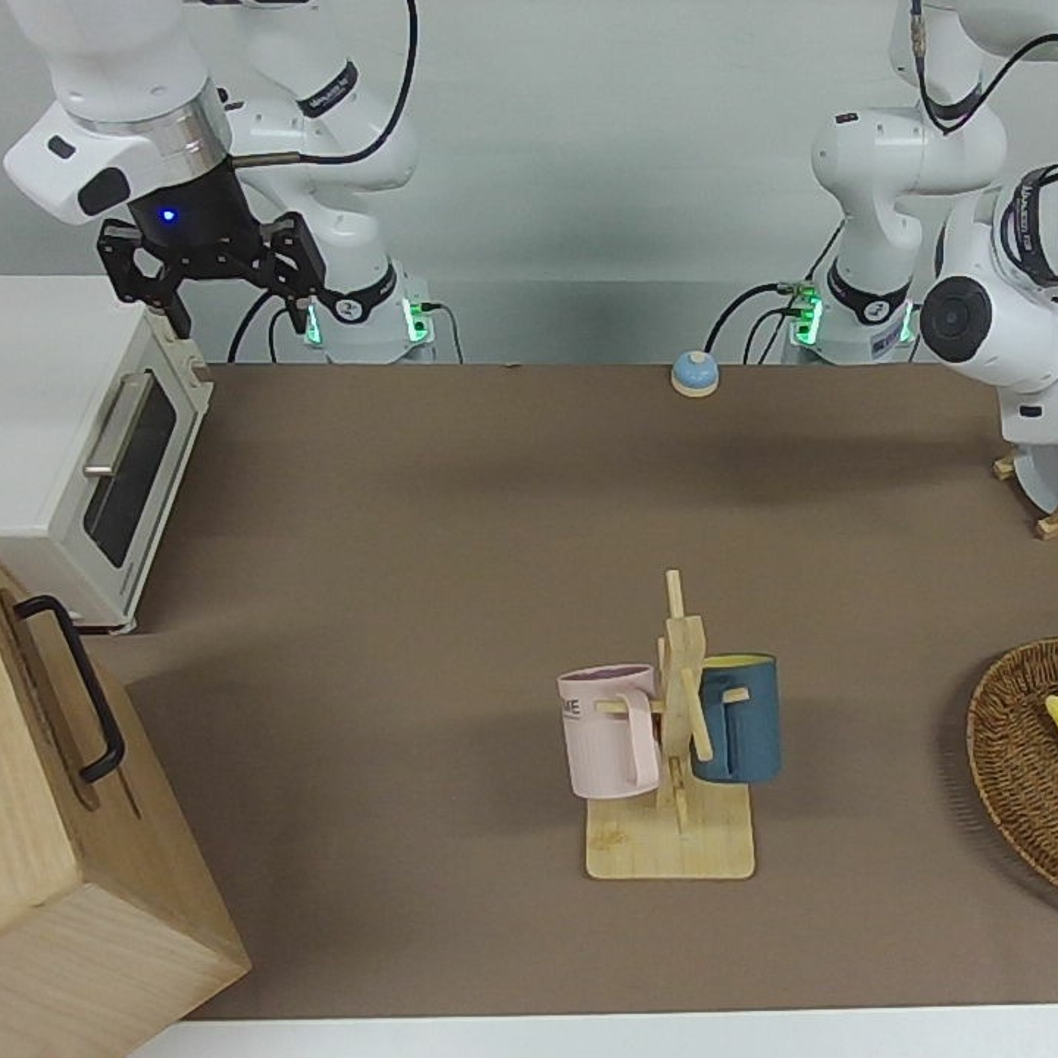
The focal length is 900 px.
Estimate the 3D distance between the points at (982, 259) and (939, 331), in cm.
6.9
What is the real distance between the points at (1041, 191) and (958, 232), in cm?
7.5
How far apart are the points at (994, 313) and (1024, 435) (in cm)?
17.6
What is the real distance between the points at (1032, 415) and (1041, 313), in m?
0.12
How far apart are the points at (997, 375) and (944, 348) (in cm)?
5.8
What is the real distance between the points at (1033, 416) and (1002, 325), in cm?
14.8
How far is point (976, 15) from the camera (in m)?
0.81
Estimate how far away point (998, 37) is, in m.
0.81
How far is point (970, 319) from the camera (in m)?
0.76
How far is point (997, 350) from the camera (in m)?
0.77
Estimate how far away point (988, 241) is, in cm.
78.0
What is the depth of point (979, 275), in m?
0.76
